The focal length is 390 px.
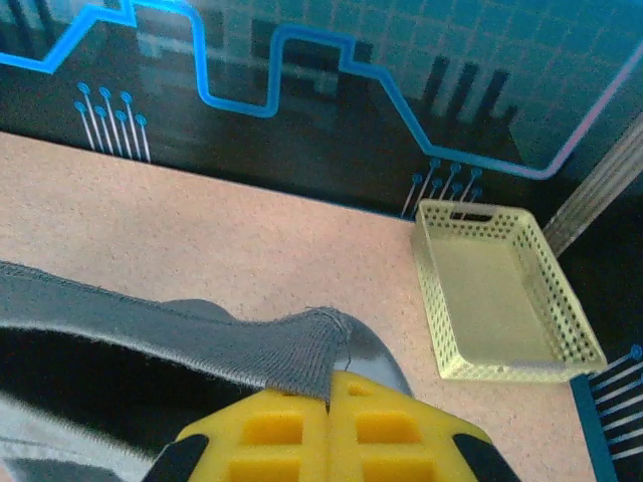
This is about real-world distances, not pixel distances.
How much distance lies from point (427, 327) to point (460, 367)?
0.324ft

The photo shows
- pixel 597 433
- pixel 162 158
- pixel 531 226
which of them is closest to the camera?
pixel 597 433

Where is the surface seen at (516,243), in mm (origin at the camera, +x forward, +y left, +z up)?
(708, -351, 3)

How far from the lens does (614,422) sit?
0.528 metres

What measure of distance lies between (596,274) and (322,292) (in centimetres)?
43.8

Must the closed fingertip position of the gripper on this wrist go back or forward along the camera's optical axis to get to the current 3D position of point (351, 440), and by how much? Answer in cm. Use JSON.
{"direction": "back", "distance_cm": 3.1}

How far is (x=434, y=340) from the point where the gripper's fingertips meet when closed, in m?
0.518

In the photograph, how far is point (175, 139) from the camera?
0.708 m

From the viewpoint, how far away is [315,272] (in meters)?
0.636

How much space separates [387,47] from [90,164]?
56.1 centimetres

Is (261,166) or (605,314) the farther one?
(261,166)

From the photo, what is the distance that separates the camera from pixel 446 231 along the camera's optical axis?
70.5 cm

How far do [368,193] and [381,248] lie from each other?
0.114 meters

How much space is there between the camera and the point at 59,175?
2.263 ft

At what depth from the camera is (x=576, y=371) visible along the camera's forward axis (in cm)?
51.9

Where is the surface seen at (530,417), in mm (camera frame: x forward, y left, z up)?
(531, -284, -235)

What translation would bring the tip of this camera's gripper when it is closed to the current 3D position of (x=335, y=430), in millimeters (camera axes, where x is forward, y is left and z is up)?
(-29, -1, 4)

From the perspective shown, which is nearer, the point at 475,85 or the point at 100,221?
the point at 475,85

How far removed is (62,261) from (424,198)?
60.3 centimetres

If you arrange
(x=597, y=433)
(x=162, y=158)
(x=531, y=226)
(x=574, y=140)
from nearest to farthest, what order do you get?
(x=597, y=433) → (x=574, y=140) → (x=531, y=226) → (x=162, y=158)

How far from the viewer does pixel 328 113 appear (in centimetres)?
63.1

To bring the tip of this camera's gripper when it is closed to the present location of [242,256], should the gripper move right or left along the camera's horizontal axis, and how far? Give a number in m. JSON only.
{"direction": "left", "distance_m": 0.131}

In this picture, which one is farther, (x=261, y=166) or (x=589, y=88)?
(x=261, y=166)

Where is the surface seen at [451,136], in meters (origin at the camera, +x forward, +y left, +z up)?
(0.627, -0.206, 0.174)

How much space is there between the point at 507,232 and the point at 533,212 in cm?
5.9

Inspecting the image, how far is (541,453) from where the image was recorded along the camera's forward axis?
503mm

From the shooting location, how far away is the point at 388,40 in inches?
21.13
